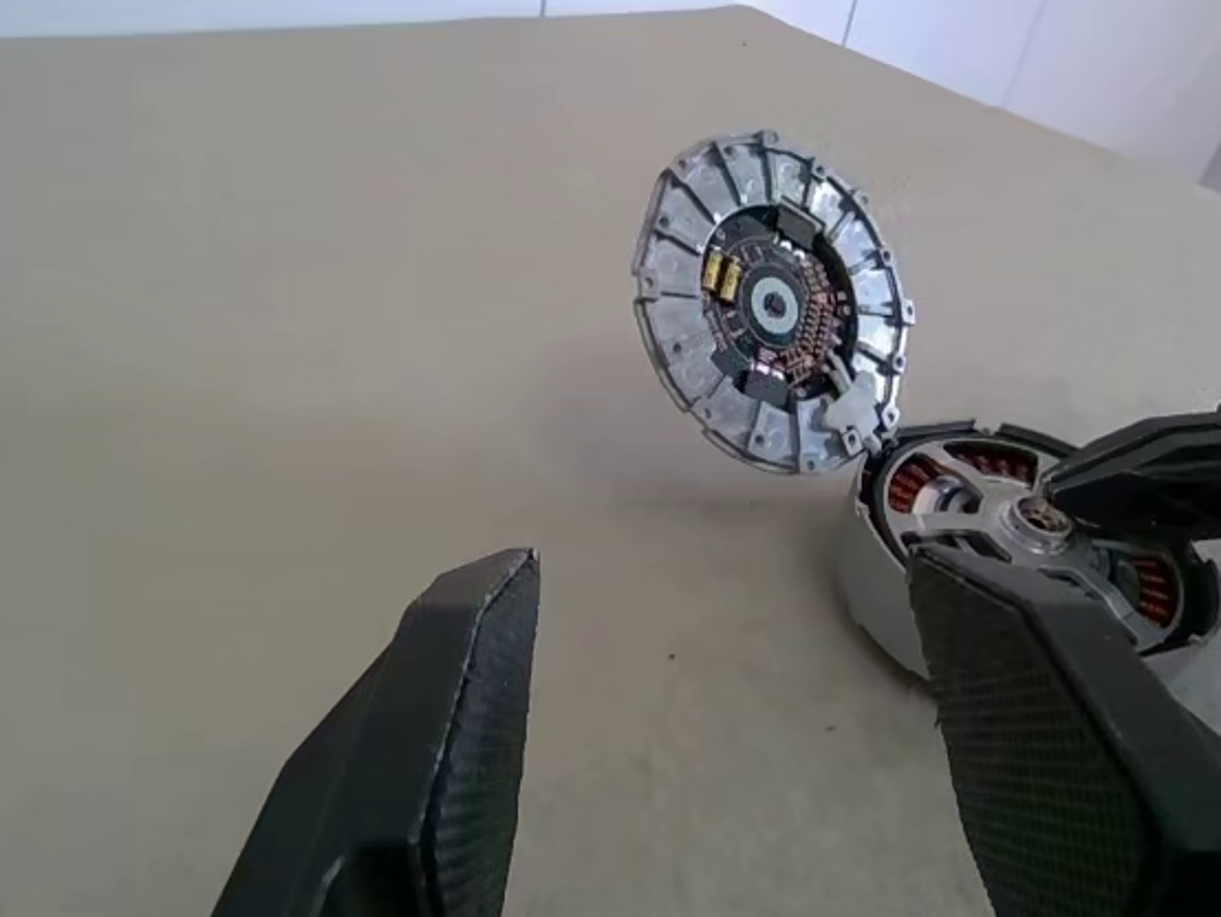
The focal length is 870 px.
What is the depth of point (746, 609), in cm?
23.2
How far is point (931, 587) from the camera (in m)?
0.100
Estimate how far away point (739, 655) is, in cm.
21.9
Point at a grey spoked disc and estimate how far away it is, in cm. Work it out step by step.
Position in the image: (772, 307)
Edges: (703, 144), (839, 465)
Apparent span = √((839 - 703)² + (465 - 144)²) = 349 px
Real span ≈ 8.8 cm
Depth = focal length · real span / apparent span = 870 · 8.8 / 349 = 21.9 cm
